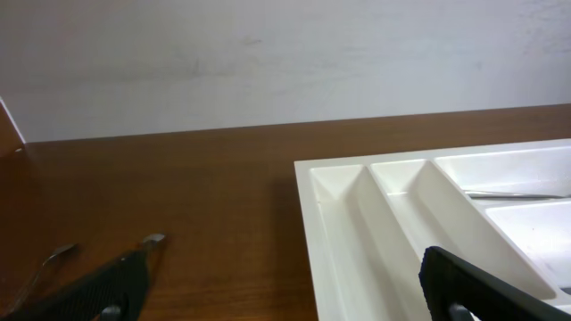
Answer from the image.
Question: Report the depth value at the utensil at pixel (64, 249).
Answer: Approx. 33.4 centimeters.

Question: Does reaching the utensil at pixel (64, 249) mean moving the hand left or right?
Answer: Left.

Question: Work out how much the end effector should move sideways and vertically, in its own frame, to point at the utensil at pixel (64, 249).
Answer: Left: 25.9 centimeters, then down: 16.7 centimeters.

